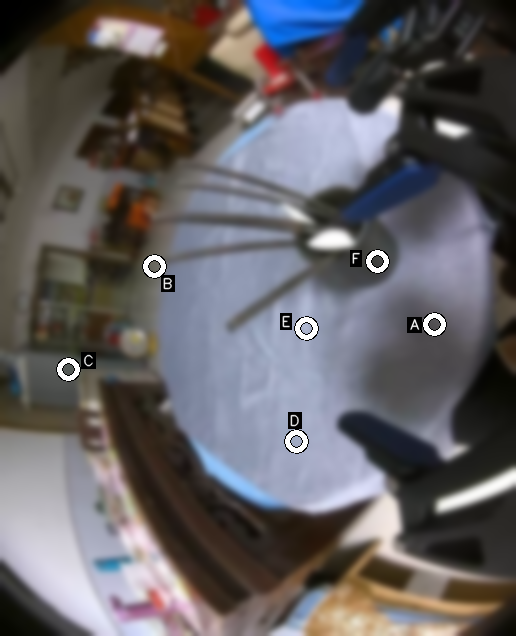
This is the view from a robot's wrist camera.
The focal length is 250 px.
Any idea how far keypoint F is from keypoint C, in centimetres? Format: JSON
{"value_cm": 307.9}
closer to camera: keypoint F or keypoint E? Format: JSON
{"value": "keypoint F"}
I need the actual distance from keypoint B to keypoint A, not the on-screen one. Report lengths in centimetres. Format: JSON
{"value_cm": 343.6}
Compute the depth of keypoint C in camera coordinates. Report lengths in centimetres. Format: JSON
{"value_cm": 200.8}
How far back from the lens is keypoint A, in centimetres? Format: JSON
{"value_cm": 21.5}
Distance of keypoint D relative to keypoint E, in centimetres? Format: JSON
{"value_cm": 16.6}
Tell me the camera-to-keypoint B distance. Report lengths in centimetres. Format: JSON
{"value_cm": 304.1}
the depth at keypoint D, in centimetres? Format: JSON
{"value_cm": 32.3}
